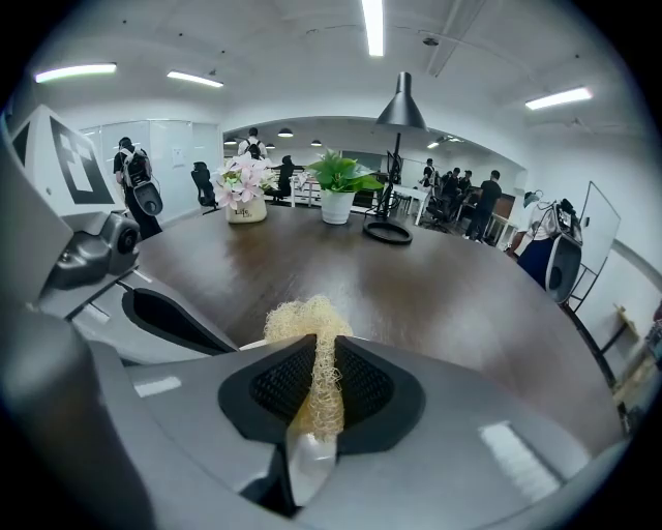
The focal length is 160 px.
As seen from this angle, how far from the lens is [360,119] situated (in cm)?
263.4

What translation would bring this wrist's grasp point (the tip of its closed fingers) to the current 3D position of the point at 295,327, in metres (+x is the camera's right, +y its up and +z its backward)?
(-0.021, -0.001, -0.014)

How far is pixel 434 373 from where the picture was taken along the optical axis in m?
0.06

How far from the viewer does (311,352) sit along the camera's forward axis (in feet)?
0.32

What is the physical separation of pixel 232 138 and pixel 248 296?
588.2 centimetres

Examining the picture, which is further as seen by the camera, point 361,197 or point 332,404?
point 361,197

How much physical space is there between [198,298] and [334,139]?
476.8 centimetres

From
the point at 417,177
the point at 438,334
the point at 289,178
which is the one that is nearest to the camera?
the point at 438,334

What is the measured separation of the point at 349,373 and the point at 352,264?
0.658ft

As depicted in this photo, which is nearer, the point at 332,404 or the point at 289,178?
the point at 332,404

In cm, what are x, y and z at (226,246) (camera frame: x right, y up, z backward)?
(-21.6, 3.0, -29.4)

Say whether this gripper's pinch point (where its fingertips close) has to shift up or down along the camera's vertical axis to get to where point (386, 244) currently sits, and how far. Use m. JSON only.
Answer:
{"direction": "up", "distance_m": 0.092}

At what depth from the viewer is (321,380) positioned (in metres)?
0.10

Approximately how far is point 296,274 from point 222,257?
15.1 centimetres

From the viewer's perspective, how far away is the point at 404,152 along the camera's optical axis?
3.68 meters

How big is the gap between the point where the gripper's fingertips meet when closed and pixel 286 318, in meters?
0.04

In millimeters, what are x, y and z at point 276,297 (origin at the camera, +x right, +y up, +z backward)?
(-67, -46, -191)

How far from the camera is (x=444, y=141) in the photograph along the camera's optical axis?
10.140 feet

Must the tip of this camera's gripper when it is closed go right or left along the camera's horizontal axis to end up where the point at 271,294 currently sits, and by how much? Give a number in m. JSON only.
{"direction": "left", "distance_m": 0.068}

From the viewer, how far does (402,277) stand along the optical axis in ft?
0.81

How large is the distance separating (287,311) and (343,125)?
4825 mm

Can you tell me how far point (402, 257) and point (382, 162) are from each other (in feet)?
15.05

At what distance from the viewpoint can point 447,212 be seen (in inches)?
113.29

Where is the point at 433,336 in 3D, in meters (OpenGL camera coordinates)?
(0.121, -0.087, -0.151)

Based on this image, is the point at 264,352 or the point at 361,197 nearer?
the point at 264,352

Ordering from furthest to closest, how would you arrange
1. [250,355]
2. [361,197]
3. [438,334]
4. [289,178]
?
1. [361,197]
2. [289,178]
3. [438,334]
4. [250,355]

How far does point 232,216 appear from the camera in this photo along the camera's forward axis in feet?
1.32
